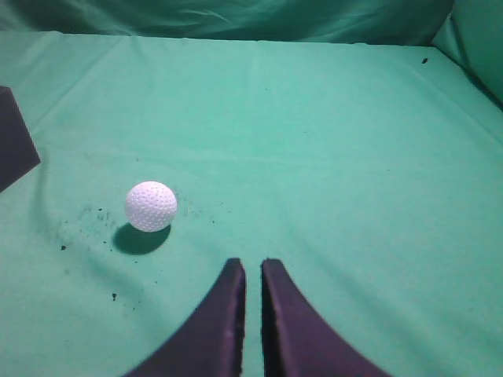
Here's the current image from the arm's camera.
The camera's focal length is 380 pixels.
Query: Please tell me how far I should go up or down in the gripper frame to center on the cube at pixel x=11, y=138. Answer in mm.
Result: 39 mm down
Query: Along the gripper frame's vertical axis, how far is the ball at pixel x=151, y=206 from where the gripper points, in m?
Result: 0.065 m down
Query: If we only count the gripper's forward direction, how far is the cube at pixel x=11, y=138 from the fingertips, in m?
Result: 0.229 m
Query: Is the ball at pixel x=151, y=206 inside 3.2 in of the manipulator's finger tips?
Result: no
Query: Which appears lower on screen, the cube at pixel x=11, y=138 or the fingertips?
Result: the fingertips
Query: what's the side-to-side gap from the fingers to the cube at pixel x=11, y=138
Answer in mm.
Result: 204 mm left
